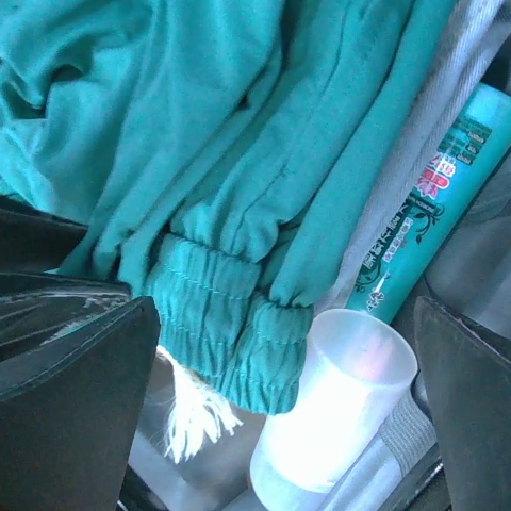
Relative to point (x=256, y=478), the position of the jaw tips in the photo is higher.
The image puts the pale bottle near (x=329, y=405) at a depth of 18.1 cm.
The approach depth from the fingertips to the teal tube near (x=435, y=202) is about 5.9 cm.
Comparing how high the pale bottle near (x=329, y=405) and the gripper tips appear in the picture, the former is lower.
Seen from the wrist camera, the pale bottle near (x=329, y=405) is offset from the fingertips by 2.3 cm right.
